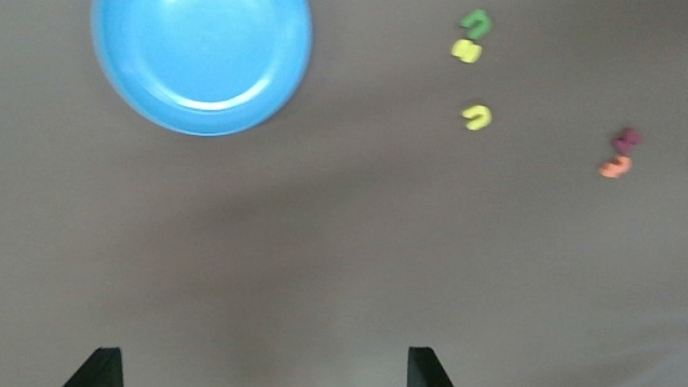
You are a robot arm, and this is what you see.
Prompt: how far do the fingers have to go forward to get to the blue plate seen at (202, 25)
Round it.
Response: 32 cm

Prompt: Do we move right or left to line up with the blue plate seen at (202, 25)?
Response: left

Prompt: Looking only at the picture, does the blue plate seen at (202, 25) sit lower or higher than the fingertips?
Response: higher

